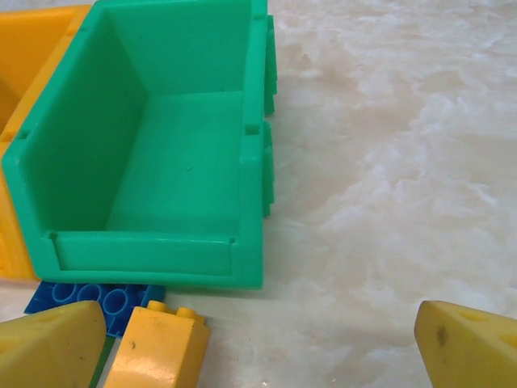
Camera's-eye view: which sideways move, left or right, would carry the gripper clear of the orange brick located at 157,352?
right
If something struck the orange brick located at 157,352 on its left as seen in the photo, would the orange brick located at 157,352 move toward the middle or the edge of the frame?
the middle
